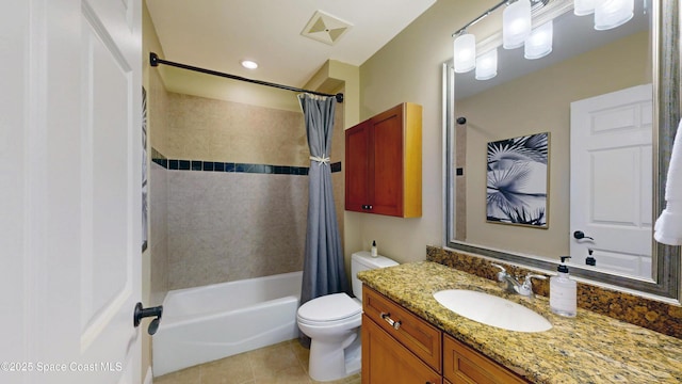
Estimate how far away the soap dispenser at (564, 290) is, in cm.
87.1
